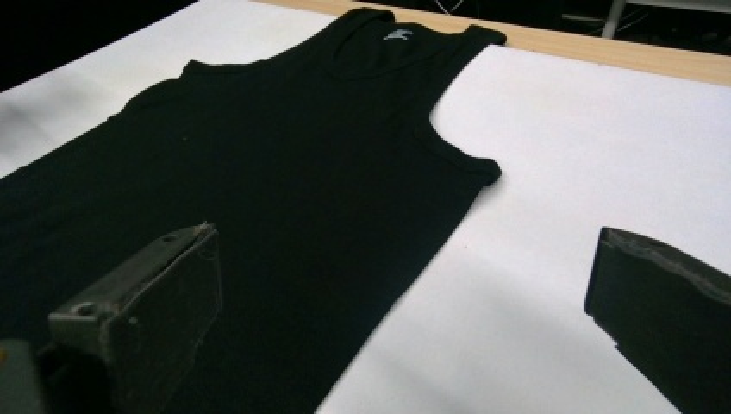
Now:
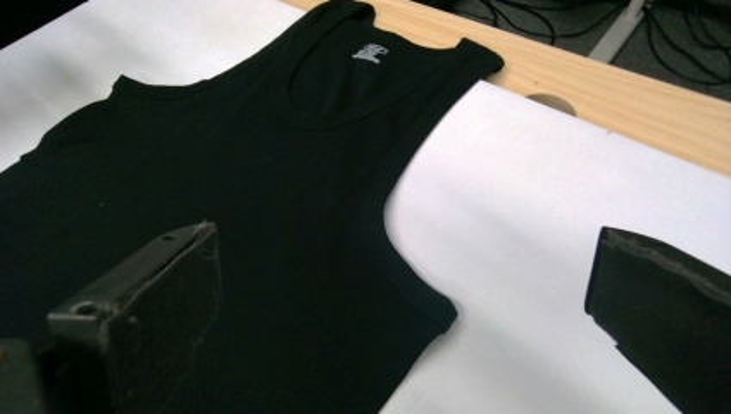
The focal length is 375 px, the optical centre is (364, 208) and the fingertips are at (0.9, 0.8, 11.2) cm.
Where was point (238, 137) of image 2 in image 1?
[297, 89]
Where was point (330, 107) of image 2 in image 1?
[371, 66]
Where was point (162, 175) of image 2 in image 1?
[235, 116]
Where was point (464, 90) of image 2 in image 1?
[480, 49]
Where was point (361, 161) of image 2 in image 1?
[404, 92]
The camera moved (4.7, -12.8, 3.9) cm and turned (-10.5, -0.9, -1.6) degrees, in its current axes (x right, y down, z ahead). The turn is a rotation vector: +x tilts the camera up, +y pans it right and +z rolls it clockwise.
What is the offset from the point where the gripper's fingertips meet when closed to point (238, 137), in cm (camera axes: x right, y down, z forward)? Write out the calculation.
Same point in image 1: (297, 89)
Lens distortion: small
With the camera's turn undone = (297, 89) rotated by (10.5, 0.9, 1.6) degrees = (303, 6)
Shift in y = 6 - 137 = -131 px
Pixels from centre = 6 - 208 = -202 px
Depth = (focal length * move down - pixels from centre * move ahead) / shift = (375 * (-12.8) - (-202) * 3.9) / (-131) = (-4800 - (-787.8)) / (-131) = -4012.2 / (-131) = 30.6 cm
Right of the camera = (x - centre x) * depth / focal length = (238 - 364) * 30.6 / 375 = -10.3 cm
Down from the camera = (y - centre y) * depth / focal length = (137 - 208) * 30.6 / 375 = -5.8 cm
From the fingertips = (right, down, depth) - fingertips = (-10.3, -5.8, 30.6) - (0.9, 0.8, 11.2) = (-11.2, -6.6, 19.4) cm
Would closing now pinch that exact spot? no
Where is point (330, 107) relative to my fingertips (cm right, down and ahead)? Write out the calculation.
Same point in image 1: (371, 66)
Lens distortion: small
With the camera's turn undone = (371, 66) rotated by (10.5, 0.9, 1.6) degrees = (383, -19)
Shift in y = -19 - 107 = -126 px
Pixels from centre = -19 - 208 = -227 px
Depth = (focal length * move down - pixels from centre * move ahead) / shift = (375 * (-12.8) - (-227) * 3.9) / (-126) = (-4800 - (-885.3)) / (-126) = -3914.7 / (-126) = 31.1 cm
Right of the camera = (x - centre x) * depth / focal length = (330 - 364) * 31.1 / 375 = -2.8 cm
Down from the camera = (y - centre y) * depth / focal length = (107 - 208) * 31.1 / 375 = -8.4 cm
From the fingertips = (right, down, depth) - fingertips = (-2.8, -8.4, 31.1) - (0.9, 0.8, 11.2) = (-3.7, -9.2, 19.9) cm
Would closing now pinch that exact spot? no
